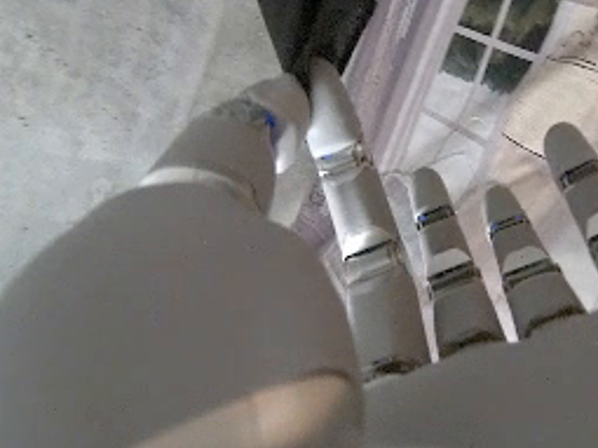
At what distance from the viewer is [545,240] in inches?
20.79

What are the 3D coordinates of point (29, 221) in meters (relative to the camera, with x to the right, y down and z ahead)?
(-0.427, -0.004, 0.959)

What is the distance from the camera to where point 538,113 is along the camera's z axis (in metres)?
0.60

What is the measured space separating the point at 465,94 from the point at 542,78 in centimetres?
14.0

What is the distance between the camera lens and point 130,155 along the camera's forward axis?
3.194ft

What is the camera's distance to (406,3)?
844 mm

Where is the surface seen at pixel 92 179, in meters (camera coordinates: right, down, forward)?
(-0.335, -0.069, 0.967)

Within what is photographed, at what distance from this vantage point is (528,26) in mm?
651

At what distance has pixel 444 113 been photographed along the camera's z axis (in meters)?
0.76

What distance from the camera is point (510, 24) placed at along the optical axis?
26.70 inches

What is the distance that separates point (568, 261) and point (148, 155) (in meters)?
0.74

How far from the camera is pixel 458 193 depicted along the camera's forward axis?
0.69 metres

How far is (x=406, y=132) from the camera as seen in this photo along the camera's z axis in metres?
0.83

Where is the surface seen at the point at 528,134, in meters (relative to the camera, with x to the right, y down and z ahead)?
(0.286, -0.102, 0.606)
